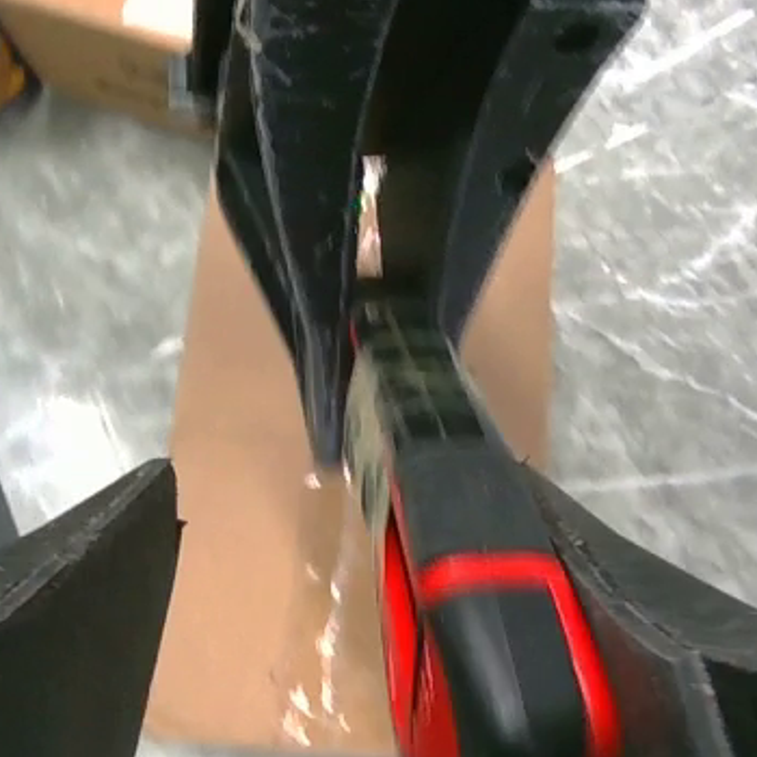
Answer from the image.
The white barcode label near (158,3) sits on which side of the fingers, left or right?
left

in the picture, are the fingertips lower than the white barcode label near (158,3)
yes

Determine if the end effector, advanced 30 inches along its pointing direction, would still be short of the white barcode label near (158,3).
no

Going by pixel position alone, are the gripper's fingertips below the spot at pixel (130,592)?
no

